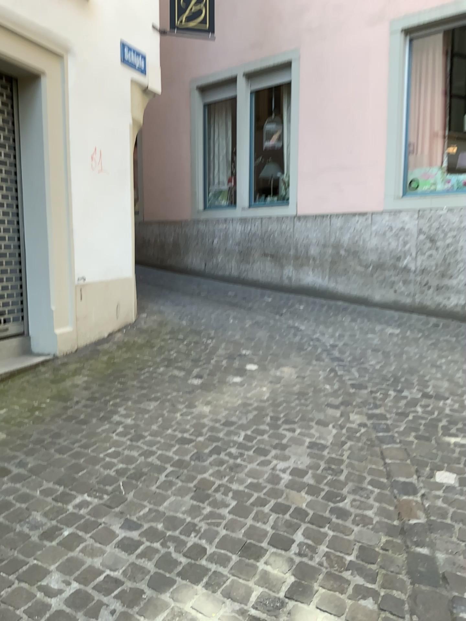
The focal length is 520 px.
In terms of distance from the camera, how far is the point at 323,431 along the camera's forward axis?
2.99m

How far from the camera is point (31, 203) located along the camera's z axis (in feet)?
14.2

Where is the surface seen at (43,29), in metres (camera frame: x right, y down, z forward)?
(-1.45, -2.14, 3.96)

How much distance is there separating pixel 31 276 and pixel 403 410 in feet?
10.3

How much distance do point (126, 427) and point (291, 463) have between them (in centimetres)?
101

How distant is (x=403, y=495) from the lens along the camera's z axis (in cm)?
236

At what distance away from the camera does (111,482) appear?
244cm

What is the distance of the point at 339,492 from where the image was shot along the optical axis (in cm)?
237

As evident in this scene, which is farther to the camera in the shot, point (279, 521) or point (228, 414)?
point (228, 414)

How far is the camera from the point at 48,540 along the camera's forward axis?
2045 mm

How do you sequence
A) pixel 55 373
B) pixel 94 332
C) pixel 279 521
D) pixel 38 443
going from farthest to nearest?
pixel 94 332
pixel 55 373
pixel 38 443
pixel 279 521

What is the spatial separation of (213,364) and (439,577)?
2.54 m

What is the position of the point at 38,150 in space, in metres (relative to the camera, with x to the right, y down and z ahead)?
(-1.61, -1.30, 4.27)

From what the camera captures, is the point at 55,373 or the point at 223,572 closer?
the point at 223,572

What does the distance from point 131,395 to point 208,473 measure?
1157 millimetres

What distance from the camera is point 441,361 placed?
4.25 metres

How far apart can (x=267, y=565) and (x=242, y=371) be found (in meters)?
2.16

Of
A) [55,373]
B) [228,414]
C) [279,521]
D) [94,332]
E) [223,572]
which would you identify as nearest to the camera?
[223,572]

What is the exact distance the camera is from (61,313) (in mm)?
4477

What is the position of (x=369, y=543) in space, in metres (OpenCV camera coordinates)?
(0.53, 0.92, 2.03)

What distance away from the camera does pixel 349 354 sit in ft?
14.8

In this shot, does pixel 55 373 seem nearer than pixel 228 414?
No

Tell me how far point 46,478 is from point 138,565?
31.8 inches
